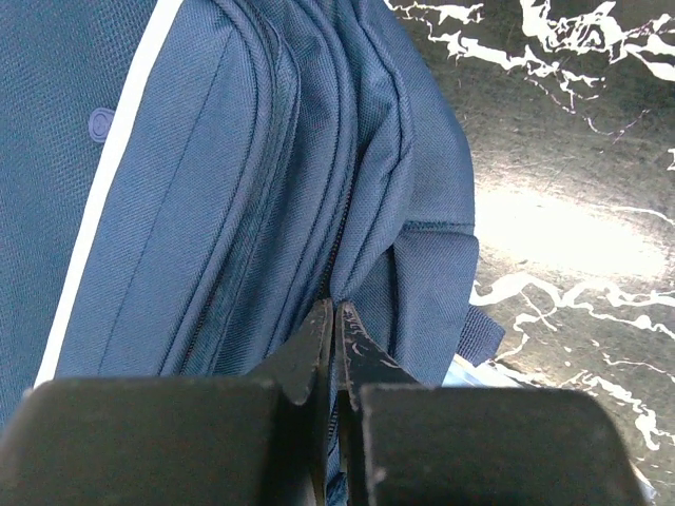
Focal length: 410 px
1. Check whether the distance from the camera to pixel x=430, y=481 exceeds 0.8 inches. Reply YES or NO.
YES
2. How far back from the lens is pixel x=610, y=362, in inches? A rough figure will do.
9 inches
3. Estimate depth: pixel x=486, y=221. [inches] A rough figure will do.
9 inches
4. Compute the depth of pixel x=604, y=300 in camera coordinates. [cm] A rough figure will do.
22 centimetres
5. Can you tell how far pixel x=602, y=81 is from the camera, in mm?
203 millimetres
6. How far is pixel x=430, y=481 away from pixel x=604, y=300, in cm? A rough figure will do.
22 centimetres
